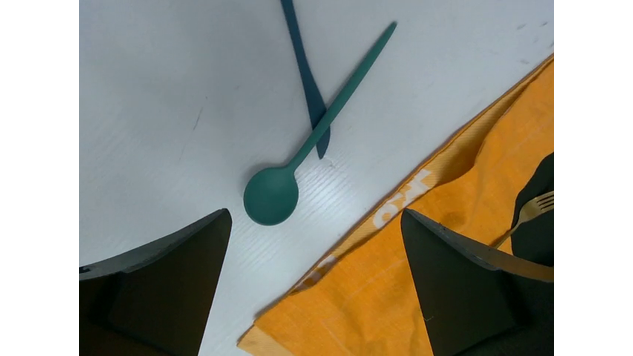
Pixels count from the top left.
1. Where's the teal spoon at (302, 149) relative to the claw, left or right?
Left.
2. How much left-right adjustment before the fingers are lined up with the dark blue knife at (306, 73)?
7 millimetres to the left.
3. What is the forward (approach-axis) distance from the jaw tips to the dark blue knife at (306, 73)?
107 millimetres.
